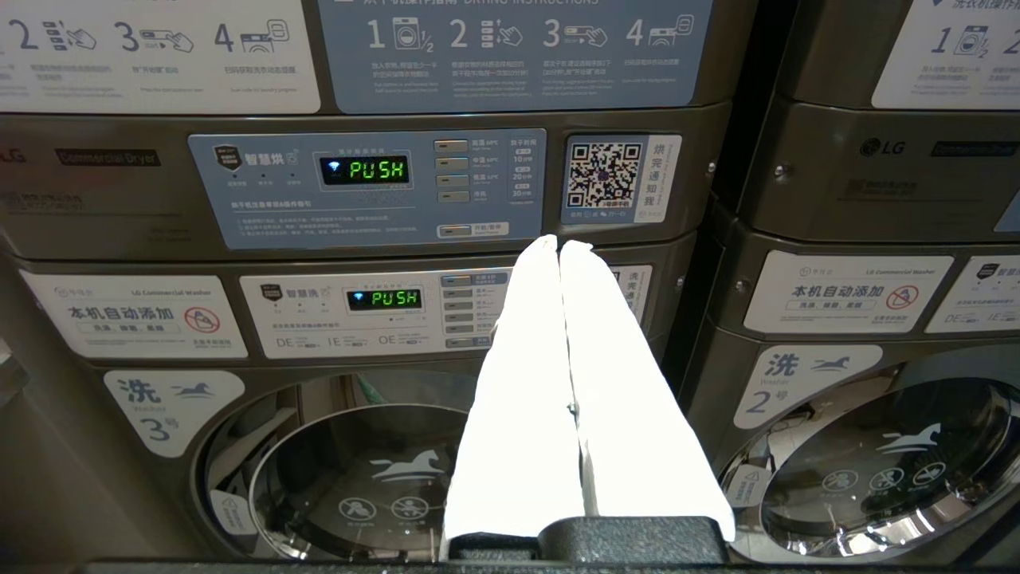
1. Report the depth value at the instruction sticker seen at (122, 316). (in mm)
521 mm
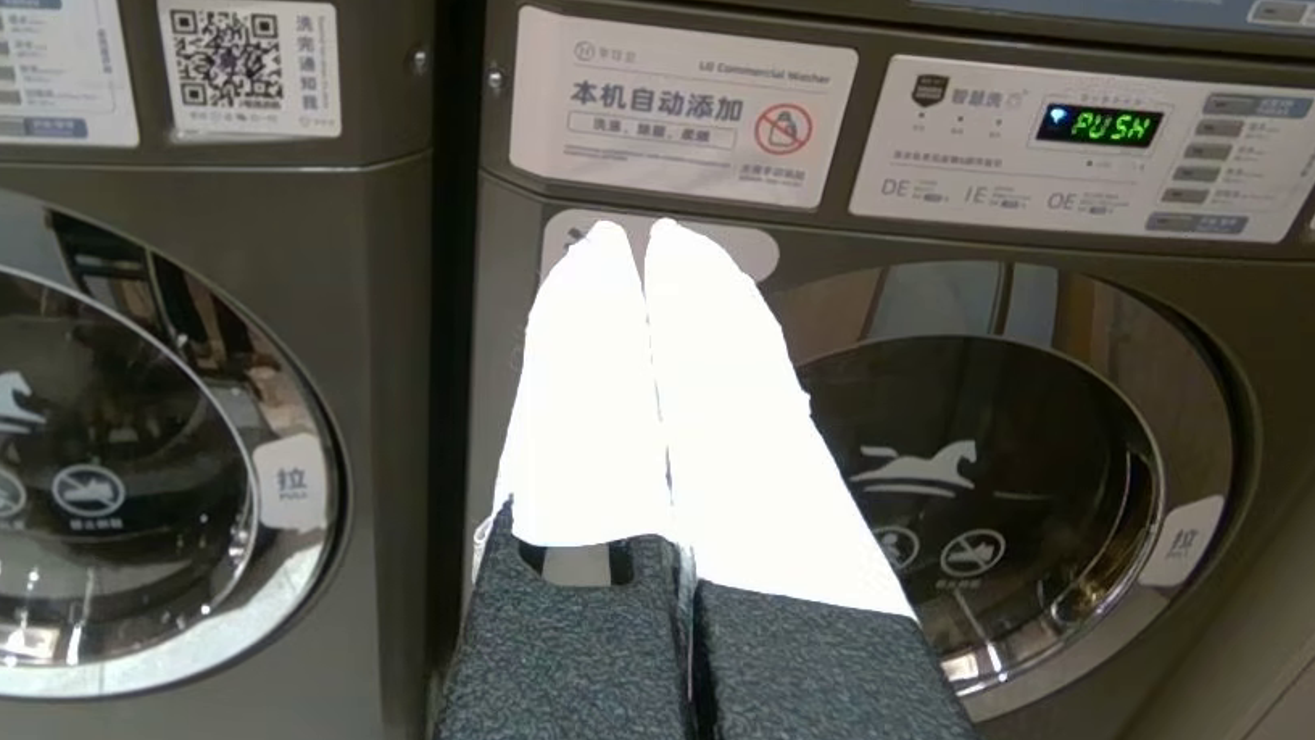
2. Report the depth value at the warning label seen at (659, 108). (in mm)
614 mm
